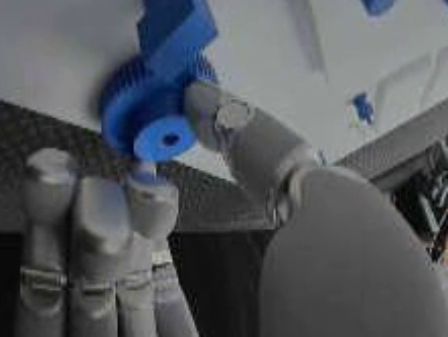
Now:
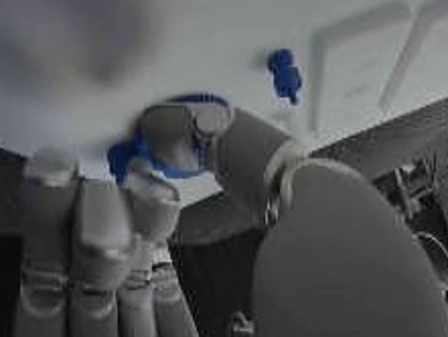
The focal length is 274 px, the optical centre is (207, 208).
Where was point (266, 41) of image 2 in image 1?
[354, 92]
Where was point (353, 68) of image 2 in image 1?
[400, 93]
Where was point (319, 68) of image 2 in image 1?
[380, 98]
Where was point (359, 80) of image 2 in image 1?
[404, 97]
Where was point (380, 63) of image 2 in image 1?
[416, 86]
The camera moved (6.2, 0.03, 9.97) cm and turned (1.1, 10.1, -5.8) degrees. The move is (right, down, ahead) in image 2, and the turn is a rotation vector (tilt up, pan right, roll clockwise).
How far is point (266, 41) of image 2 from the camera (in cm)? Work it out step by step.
Match in image 1: (354, 92)
Lens distortion: too large to triangulate
Depth by eye ≈ 11.4 cm
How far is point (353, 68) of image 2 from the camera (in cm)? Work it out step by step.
Match in image 1: (400, 93)
Lens distortion: too large to triangulate
Depth by eye ≈ 13.4 cm
